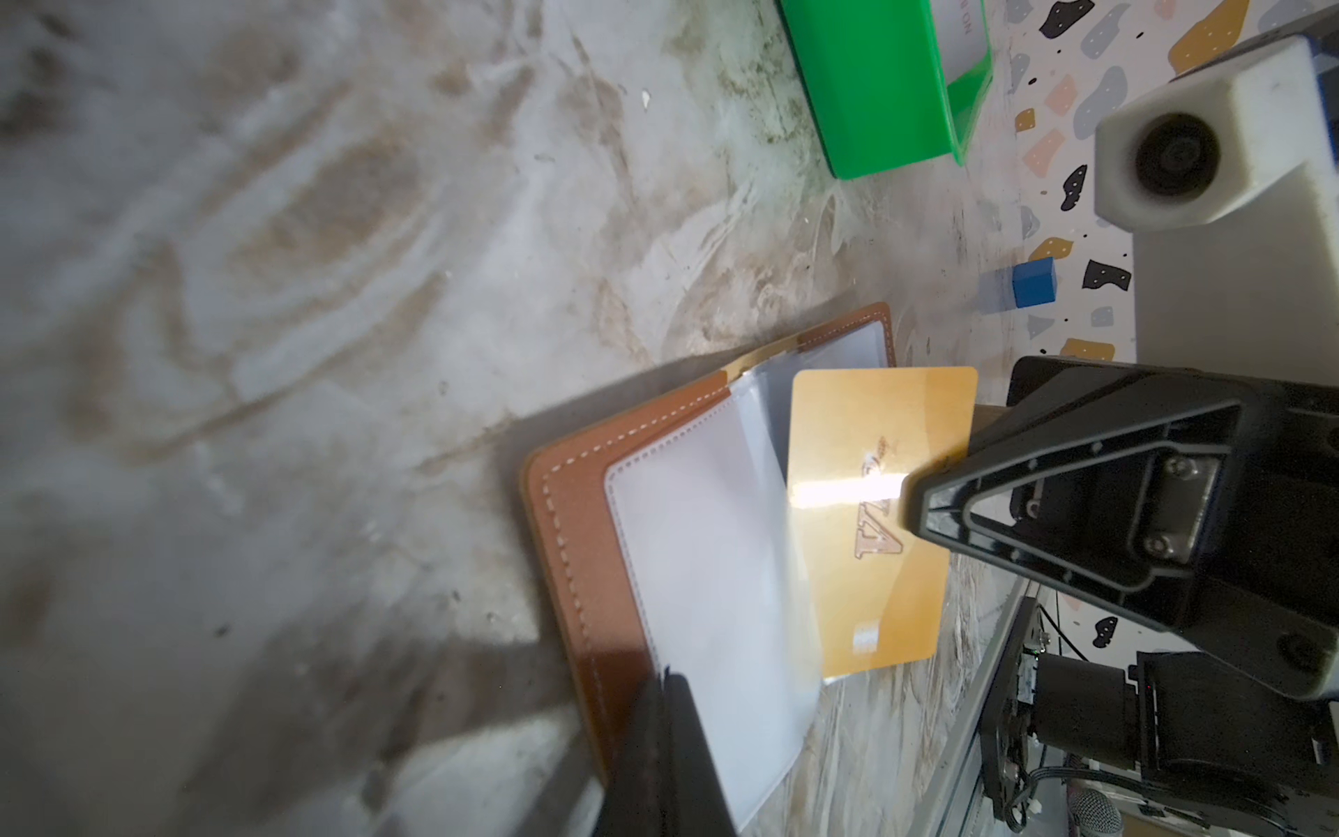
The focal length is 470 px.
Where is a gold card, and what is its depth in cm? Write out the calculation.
Location: (881, 425)
Edges: (868, 668), (885, 369)
Size in the image = sqrt((885 - 868)^2 + (668 - 369)^2) = 299 px
True size: about 8.6 cm
Distance from the camera = focal length * true size / size in the image = 470 * 8.6 / 299 = 13.5 cm
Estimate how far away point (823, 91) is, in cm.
15.9
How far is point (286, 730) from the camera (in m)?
0.060
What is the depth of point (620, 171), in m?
0.103
